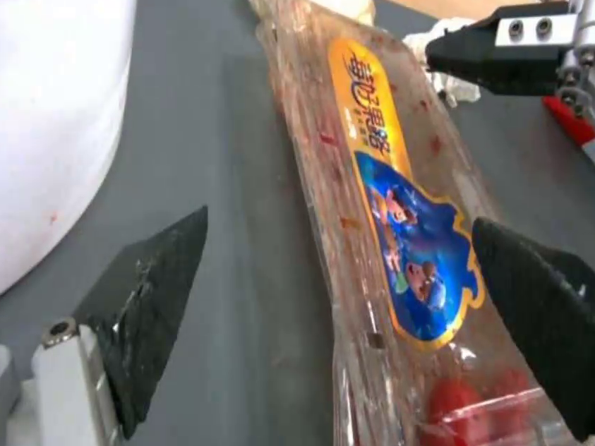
Measured from the camera, point (219,35) sits behind point (116,142) by 3.0 inches.
Measured from the camera, point (164,417) is 4.2 inches away.
Point (527,109) and point (58,245) are 15.3 inches apart.
